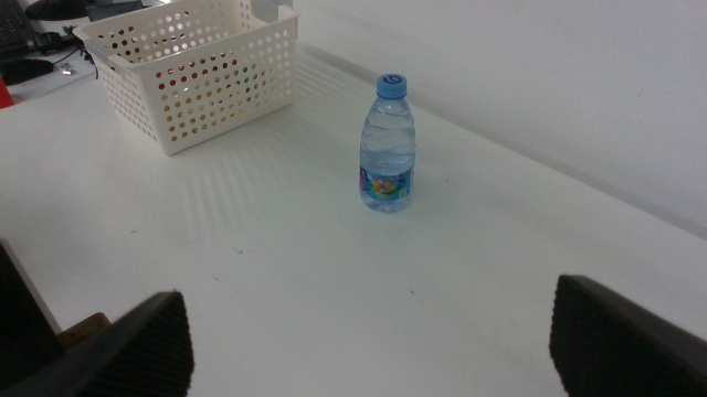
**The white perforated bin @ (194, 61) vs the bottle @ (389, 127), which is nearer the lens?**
The bottle

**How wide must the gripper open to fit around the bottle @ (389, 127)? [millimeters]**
60 millimetres

